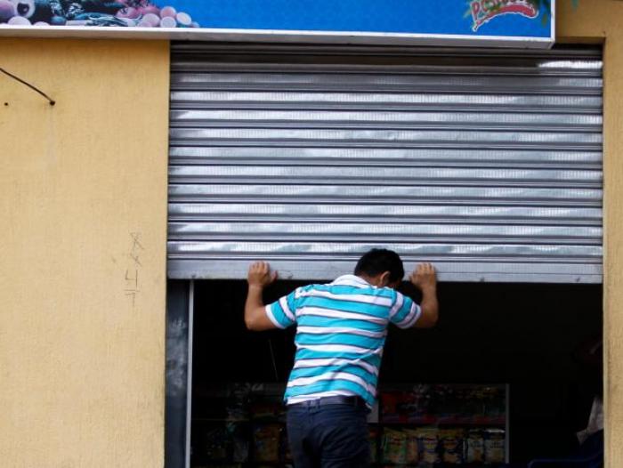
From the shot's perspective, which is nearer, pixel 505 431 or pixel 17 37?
pixel 17 37

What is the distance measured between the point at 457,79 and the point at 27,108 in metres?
2.33

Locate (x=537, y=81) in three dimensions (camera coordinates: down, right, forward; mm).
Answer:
(-840, 1242, 6047)

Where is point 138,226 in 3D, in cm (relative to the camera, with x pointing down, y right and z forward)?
(-4, -92, 581)

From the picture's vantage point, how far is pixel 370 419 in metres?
7.69

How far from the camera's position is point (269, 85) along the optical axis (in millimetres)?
5980

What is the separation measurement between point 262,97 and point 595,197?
1.90 metres

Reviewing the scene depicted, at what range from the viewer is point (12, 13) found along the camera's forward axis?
18.7 ft

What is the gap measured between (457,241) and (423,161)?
47cm

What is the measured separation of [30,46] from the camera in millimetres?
5852

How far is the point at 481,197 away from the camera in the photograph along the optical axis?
235 inches

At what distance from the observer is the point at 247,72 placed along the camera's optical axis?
598cm

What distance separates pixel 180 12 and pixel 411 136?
55.3 inches

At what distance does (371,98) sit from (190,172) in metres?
1.07

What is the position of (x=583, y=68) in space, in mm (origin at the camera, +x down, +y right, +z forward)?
(-911, 1501, 6062)

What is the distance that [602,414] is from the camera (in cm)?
658

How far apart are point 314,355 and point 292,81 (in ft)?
5.22

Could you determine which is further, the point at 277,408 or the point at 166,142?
the point at 277,408

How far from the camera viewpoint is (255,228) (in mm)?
5910

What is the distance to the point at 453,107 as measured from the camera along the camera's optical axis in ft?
19.7
